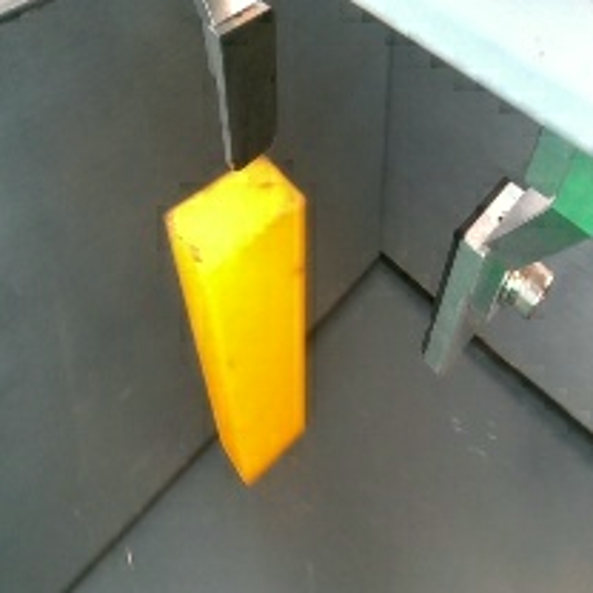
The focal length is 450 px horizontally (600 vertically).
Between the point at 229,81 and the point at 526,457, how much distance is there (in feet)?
0.870

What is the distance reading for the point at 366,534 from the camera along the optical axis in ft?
0.875

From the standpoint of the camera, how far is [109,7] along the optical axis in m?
0.263

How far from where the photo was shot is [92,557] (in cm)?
25.3

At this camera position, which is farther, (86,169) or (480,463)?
(480,463)

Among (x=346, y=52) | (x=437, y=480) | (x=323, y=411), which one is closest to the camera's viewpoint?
(x=437, y=480)

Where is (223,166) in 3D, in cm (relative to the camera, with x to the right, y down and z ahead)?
(-4.7, -6.4, 29.7)

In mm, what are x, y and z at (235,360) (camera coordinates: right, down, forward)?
(-28, 22, 207)

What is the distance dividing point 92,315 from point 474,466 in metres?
0.247

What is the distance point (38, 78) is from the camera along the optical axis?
0.802 feet

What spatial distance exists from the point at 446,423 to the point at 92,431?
8.84 inches

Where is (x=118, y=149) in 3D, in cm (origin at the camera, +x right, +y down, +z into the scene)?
(-10.4, -6.4, 26.4)

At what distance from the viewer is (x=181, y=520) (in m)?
0.273

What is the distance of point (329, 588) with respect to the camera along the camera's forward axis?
0.252 meters

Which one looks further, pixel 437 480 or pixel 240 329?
pixel 437 480

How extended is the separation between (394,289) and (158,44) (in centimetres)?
21.5

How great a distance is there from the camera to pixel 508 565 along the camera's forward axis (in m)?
0.255

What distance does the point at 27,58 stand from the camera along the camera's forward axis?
242 mm

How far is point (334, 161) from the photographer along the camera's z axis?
342mm

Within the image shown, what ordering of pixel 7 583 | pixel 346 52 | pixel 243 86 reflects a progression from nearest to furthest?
pixel 243 86 < pixel 7 583 < pixel 346 52

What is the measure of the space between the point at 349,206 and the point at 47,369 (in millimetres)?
222

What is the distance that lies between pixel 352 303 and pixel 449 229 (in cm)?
8.6

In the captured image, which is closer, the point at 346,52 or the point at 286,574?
the point at 286,574
